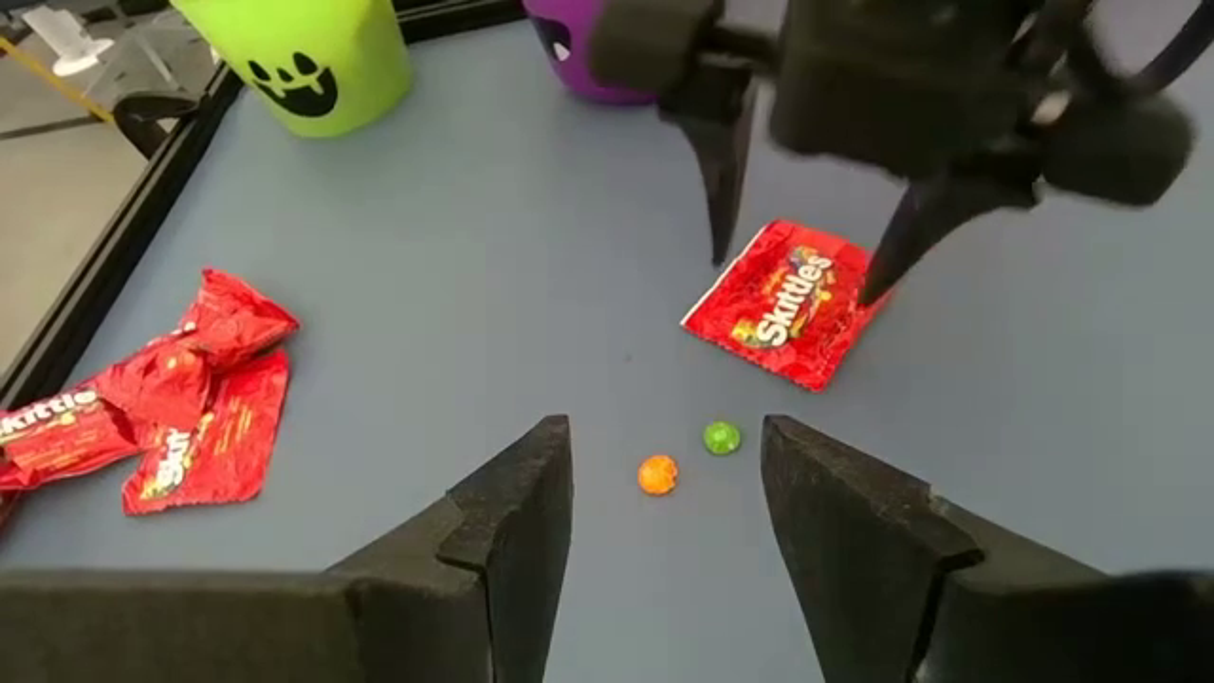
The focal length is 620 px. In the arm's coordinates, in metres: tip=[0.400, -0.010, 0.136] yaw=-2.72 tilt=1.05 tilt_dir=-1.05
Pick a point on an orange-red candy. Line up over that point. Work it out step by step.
Orange-red candy: at (659, 471)
Spot straight below the gripper: (713, 651)
Offset right in the picture ≈ -0.015 m
Offset up in the picture ≈ 0.067 m
Picture right, in the arm's axes = (cos(yaw), sin(yaw)) = (cos(-2.72), sin(-2.72)) = (-0.912, -0.409)
Picture up, in the arm's axes = (-sin(yaw), cos(yaw)) = (0.409, -0.912)
Move = offset right × picture right + offset up × picture up = -0.015 × (-0.912, -0.409) + 0.067 × (0.409, -0.912) = (0.041, -0.055) m
Goal = tip + move = (0.400, -0.010) + (0.041, -0.055) = (0.441, -0.065) m
Distance to move = √(0.041² + (-0.055)²) = 0.069 m
Lined up before the move (within 0.02 m)? 0.069 ≥ 0.02, so no
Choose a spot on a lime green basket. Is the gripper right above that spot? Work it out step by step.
Lime green basket: at (313, 50)
Spot straight below the gripper: (713, 651)
Offset right in the picture ≈ -0.222 m
Offset up in the picture ≈ 0.358 m
Picture right, in the arm's axes = (cos(yaw), sin(yaw)) = (cos(-2.72), sin(-2.72)) = (-0.912, -0.409)
Picture up, in the arm's axes = (-sin(yaw), cos(yaw)) = (0.409, -0.912)
Move = offset right × picture right + offset up × picture up = -0.222 × (-0.912, -0.409) + 0.358 × (0.409, -0.912) = (0.349, -0.236) m
Goal = tip + move = (0.400, -0.010) + (0.349, -0.236) = (0.749, -0.246) m
Distance to move = √(0.349² + (-0.236)²) = 0.421 m
Lined up (within 0.02 m)? 0.421 ≥ 0.02, so no
